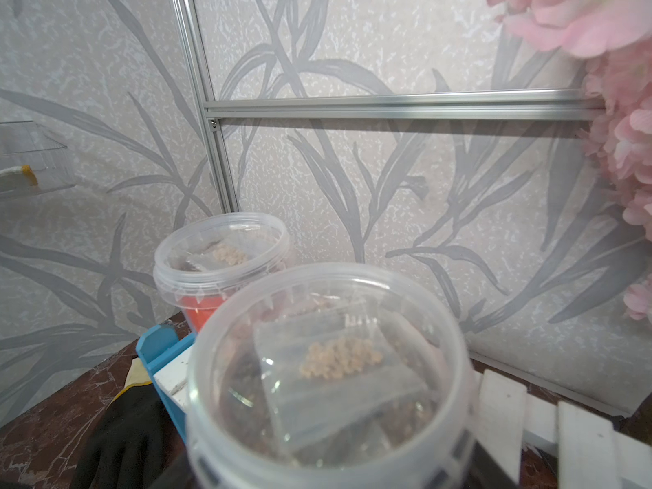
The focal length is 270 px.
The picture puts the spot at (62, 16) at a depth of 45.6 cm.
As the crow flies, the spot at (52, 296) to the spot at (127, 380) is 20.7 cm.
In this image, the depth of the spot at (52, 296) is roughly 51.6 cm.
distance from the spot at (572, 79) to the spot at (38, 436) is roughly 85.0 cm
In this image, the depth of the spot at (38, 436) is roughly 42.3 cm.
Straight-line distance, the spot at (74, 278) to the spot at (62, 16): 41.5 cm.
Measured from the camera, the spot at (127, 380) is 48.6 cm away.
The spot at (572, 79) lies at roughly 30.6 cm from the camera.
